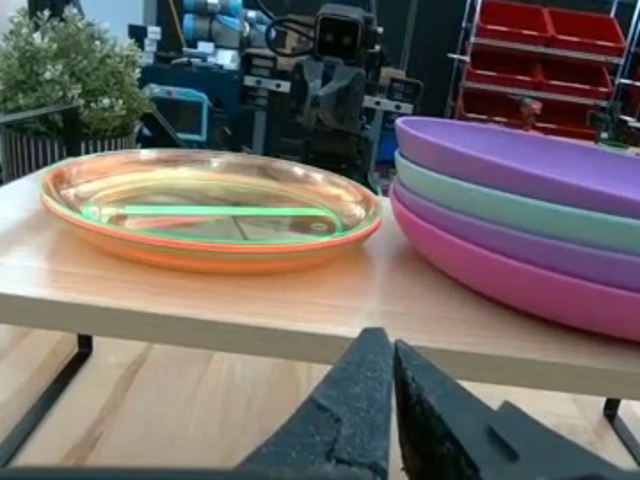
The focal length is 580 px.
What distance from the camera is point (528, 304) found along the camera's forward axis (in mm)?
199

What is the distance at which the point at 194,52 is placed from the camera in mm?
2582

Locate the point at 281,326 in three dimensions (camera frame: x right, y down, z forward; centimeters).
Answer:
(-1.2, 2.8, 18.4)

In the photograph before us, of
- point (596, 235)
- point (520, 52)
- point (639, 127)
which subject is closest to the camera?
point (596, 235)

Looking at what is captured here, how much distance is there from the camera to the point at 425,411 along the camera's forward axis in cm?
7.6

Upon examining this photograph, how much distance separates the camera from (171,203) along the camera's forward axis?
11.14 inches

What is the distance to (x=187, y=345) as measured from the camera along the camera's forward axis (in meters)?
0.19

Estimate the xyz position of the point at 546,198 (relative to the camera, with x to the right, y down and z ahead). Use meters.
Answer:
(0.072, -0.013, 0.180)

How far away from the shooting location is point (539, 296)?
193 millimetres

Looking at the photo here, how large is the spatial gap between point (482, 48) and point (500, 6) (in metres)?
0.28

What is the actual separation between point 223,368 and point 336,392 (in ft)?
1.15

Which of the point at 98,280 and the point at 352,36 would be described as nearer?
the point at 98,280

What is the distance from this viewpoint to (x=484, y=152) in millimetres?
312

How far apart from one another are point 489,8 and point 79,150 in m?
3.63

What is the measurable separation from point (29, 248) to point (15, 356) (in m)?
0.22

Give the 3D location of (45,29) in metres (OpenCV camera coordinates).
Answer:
(-0.255, -0.196, 0.535)

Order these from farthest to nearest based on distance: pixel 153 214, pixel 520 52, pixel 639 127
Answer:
pixel 520 52, pixel 639 127, pixel 153 214

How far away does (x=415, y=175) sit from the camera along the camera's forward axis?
22.8 cm

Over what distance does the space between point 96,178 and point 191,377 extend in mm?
173

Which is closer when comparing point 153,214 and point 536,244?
point 536,244

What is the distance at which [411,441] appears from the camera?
0.280ft

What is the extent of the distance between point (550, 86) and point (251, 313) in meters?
4.07

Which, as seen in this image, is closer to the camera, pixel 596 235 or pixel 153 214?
pixel 596 235
